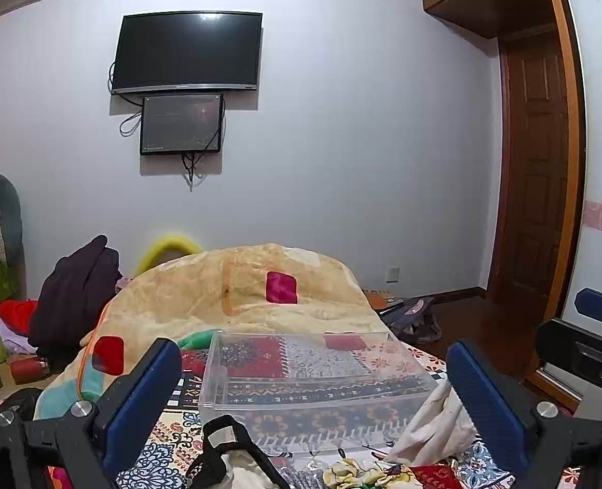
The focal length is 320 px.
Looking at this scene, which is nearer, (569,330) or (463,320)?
(569,330)

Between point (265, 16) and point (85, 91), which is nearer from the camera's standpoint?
point (85, 91)

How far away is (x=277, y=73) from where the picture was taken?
149.2cm

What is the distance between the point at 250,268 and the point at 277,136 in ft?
3.154

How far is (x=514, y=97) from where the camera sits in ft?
5.741

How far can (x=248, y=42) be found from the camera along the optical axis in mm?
1341

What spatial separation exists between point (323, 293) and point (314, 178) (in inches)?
37.18

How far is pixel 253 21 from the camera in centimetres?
131.6

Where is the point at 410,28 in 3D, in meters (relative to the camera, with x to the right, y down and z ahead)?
(0.689, -1.400, 1.628)

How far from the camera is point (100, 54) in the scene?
1.193 metres

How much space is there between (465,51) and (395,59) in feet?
2.231

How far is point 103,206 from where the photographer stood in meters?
1.390

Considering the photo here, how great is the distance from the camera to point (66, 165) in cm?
127.6

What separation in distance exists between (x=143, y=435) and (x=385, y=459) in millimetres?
274

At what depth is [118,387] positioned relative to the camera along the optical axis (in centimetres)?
7.4

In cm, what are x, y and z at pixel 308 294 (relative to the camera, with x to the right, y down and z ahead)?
(1.9, 13.4, 85.5)

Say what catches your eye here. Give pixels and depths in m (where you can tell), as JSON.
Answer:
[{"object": "TV", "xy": [187, 53], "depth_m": 1.271}, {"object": "dark garment", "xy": [76, 294], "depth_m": 0.692}, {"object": "folded beige quilt", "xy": [236, 294], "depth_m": 0.783}, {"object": "clear plastic box", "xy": [315, 382]}, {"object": "white cloth bag", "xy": [434, 423], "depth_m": 0.272}, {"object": "yellow floral scrunchie", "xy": [372, 486], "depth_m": 0.214}]

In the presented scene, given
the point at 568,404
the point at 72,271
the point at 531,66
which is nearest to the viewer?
the point at 72,271
